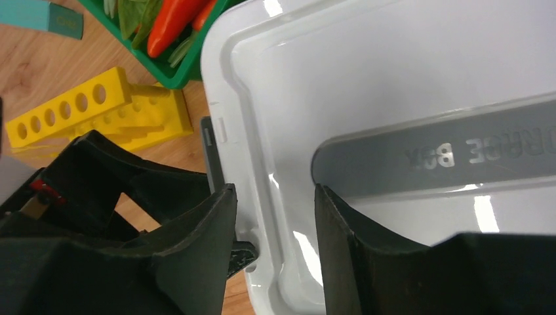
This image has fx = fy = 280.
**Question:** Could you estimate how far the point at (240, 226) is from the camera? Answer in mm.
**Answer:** It's roughly 175 millimetres from the lens.

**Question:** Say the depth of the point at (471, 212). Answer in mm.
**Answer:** Approximately 121 millimetres.

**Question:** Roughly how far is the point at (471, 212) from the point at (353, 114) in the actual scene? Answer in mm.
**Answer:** That's roughly 68 millimetres.

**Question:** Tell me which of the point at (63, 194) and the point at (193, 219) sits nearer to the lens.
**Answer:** The point at (193, 219) is in front.

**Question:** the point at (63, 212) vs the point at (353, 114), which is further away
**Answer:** The point at (63, 212) is further.

